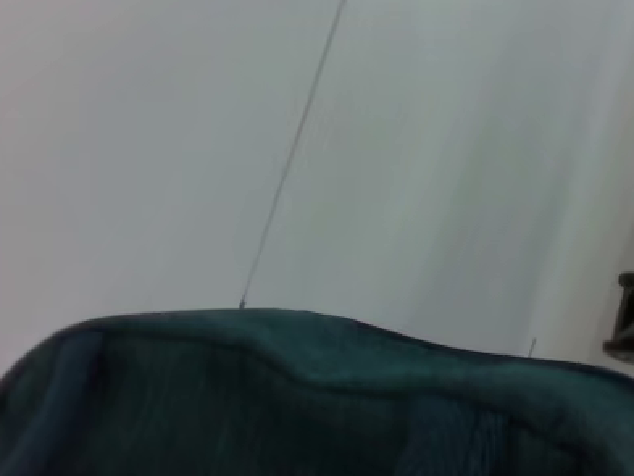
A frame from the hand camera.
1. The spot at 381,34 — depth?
0.701 metres
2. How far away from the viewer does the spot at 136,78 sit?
0.521 metres
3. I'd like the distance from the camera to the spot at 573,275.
1.256 metres
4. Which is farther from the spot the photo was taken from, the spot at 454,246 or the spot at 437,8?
The spot at 454,246
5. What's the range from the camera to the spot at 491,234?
0.991 metres
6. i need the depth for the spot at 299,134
0.658 metres
